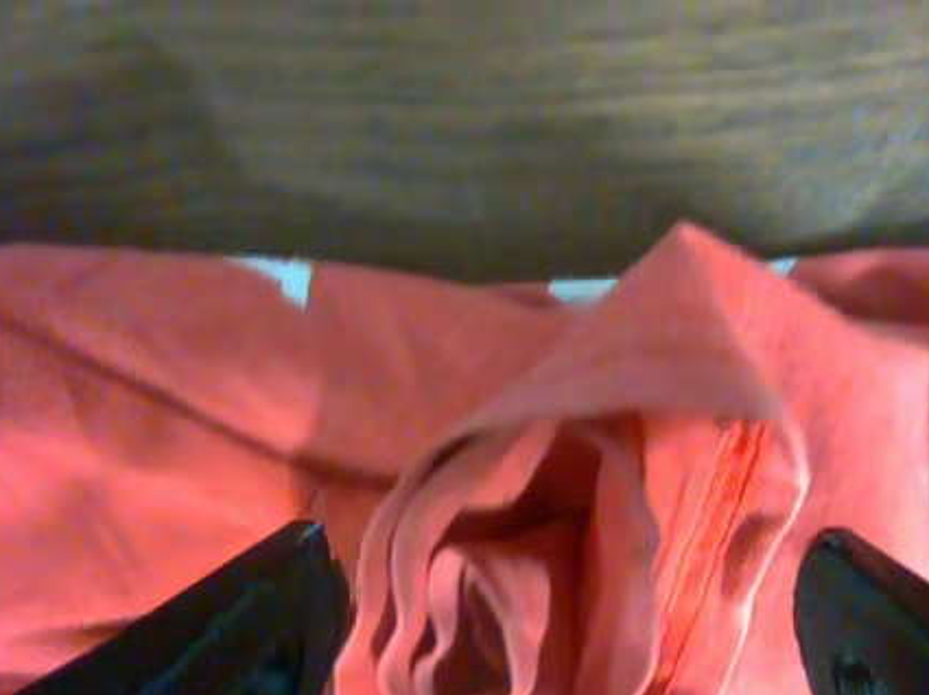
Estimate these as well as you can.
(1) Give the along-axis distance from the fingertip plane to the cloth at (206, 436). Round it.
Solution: 2 inches
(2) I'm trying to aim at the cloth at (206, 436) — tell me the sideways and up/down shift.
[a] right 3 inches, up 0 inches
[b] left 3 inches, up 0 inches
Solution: [b]
